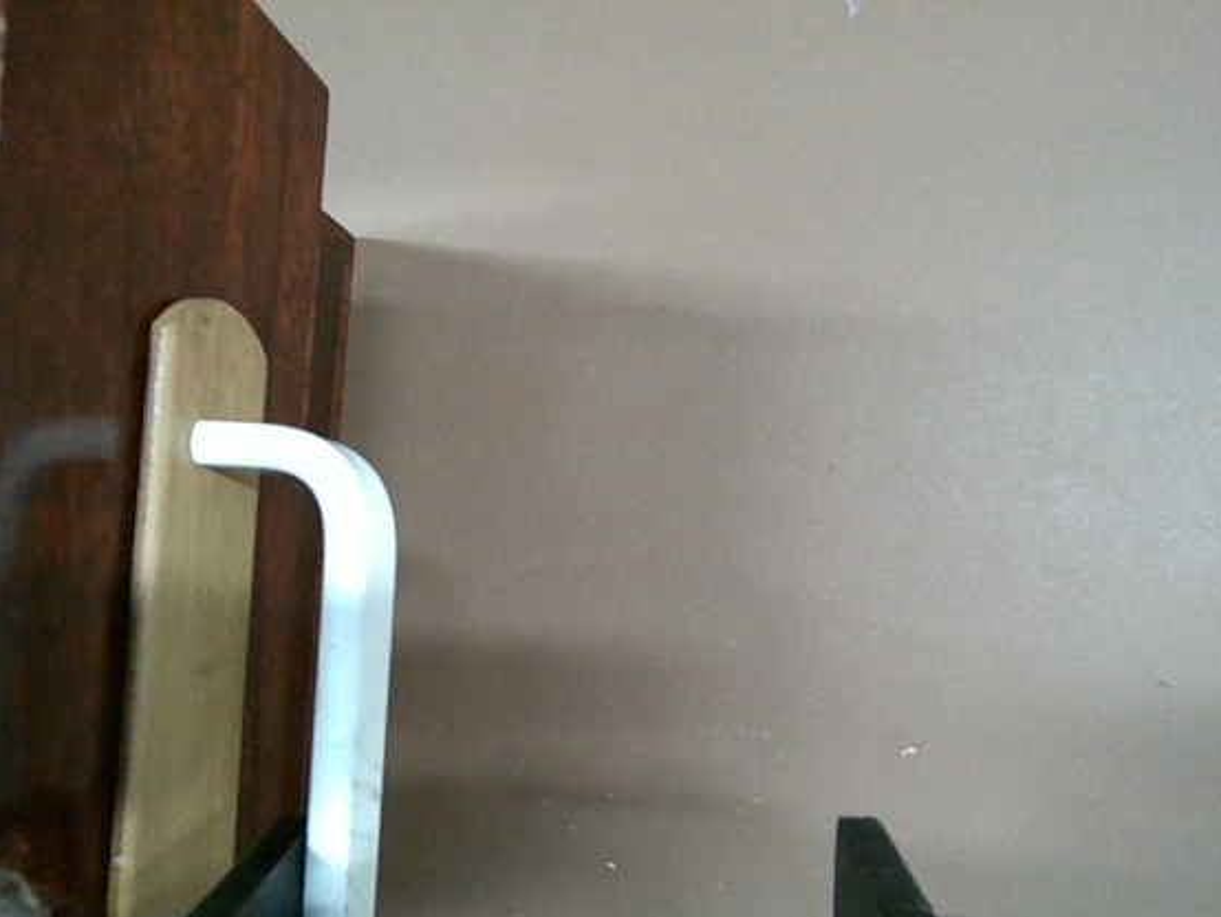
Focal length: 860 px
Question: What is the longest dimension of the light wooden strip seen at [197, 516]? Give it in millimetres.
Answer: 107 mm.

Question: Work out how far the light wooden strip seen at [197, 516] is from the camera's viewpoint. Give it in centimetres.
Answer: 15.1 cm.

